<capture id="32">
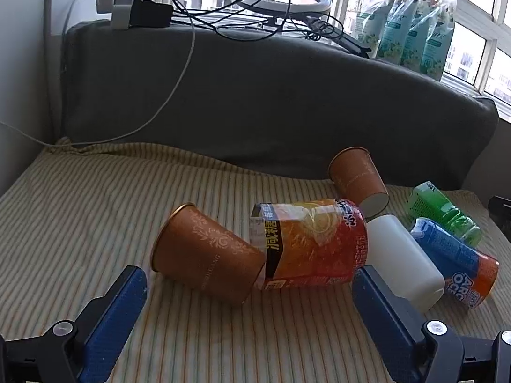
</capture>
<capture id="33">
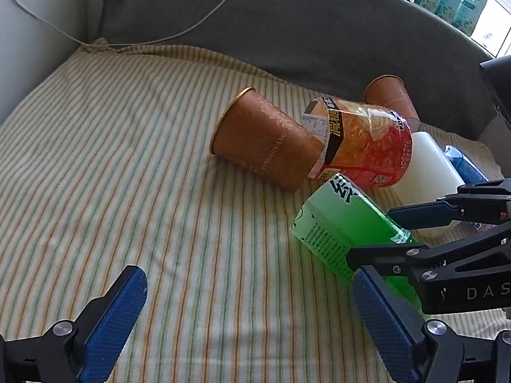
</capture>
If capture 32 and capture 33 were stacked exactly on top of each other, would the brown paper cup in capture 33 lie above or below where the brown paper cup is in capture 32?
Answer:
above
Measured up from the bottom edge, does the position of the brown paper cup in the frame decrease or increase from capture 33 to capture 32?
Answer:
decrease
